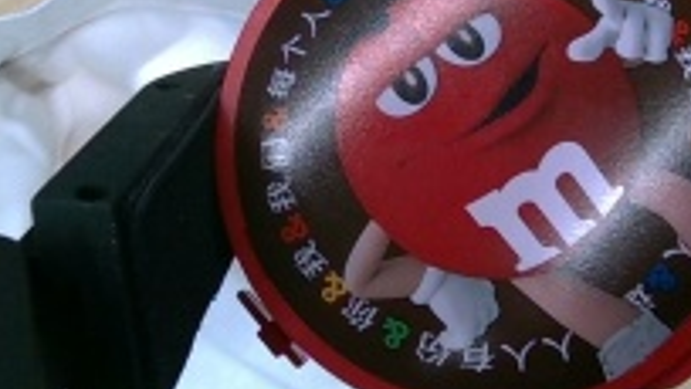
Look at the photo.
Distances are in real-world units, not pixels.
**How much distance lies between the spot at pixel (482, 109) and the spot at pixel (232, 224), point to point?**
about 29 millimeters

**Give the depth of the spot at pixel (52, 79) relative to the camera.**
about 328 millimeters

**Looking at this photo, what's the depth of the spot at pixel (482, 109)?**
about 75 millimeters

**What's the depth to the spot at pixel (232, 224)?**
about 82 millimeters

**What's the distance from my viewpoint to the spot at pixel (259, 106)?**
about 80 millimeters

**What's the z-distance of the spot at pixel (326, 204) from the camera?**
about 78 millimeters

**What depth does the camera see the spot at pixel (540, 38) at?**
about 74 millimeters

